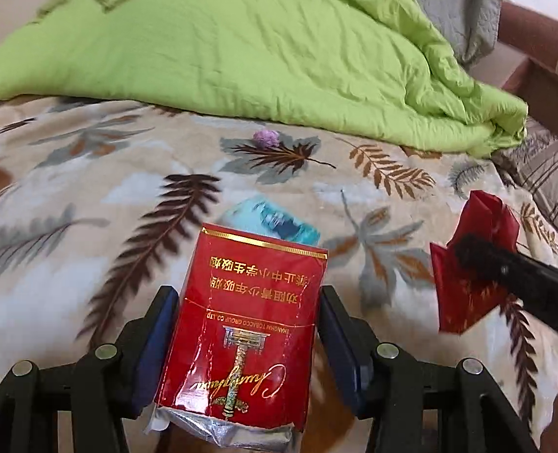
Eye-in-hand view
For this image, determine the depth of the point at (72, 181). (Unit: m) Number only. Answer: 0.254
Tell me the distance between the camera and the point at (335, 212). (Unit: m) Number only. Answer: 0.325
Which is more close to camera, the point at (142, 169) or the point at (47, 345)? Answer: point at (47, 345)
which is nearer, the point at (148, 295) or the point at (440, 7) Answer: point at (148, 295)
From the camera, how far is the point at (371, 66)? (Unit: m) Number only. Answer: 0.558
